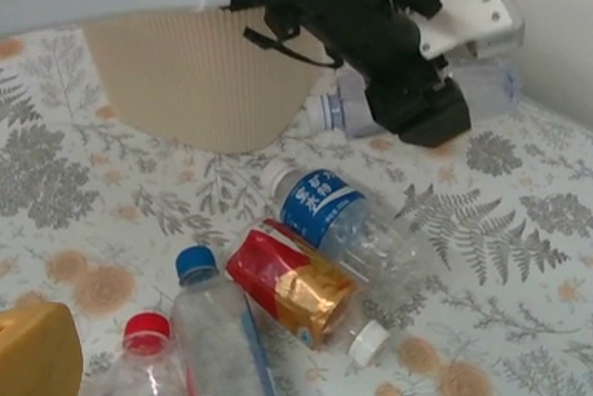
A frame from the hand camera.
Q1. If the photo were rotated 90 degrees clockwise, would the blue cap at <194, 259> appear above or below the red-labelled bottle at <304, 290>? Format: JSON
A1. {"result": "above"}

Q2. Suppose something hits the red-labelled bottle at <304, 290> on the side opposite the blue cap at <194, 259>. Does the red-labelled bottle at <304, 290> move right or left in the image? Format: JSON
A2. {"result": "left"}

